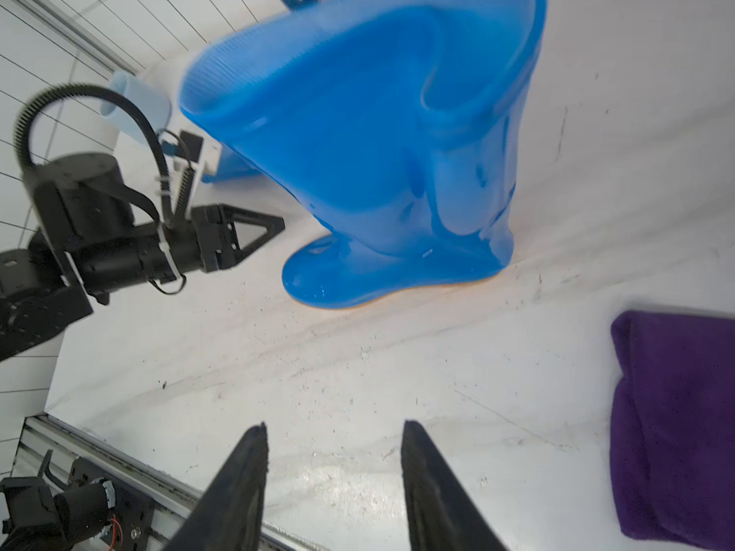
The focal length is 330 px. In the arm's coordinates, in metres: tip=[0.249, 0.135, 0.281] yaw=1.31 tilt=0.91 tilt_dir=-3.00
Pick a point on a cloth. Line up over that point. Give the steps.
Cloth: pixel (719, 420)
Going straight down, the gripper lands at: (460, 403)
Gap right in the picture ≈ 0.169 m
Gap up in the picture ≈ -0.006 m
Picture right, in the arm's axes = (cos(yaw), sin(yaw)) = (cos(1.31), sin(1.31)) = (0.258, 0.966)
Picture up, in the arm's axes = (-sin(yaw), cos(yaw)) = (-0.966, 0.258)
Move = gap right * picture right + gap up * picture up = 0.169 * (0.258, 0.966) + (-0.006) * (-0.966, 0.258) = (0.049, 0.162) m
Goal = tip + move = (0.249, 0.135) + (0.049, 0.162) = (0.298, 0.297) m
Distance to move = sqrt(0.049^2 + 0.162^2) = 0.169 m
Already lined up (within 0.02 m)? 0.169 >= 0.02, so no
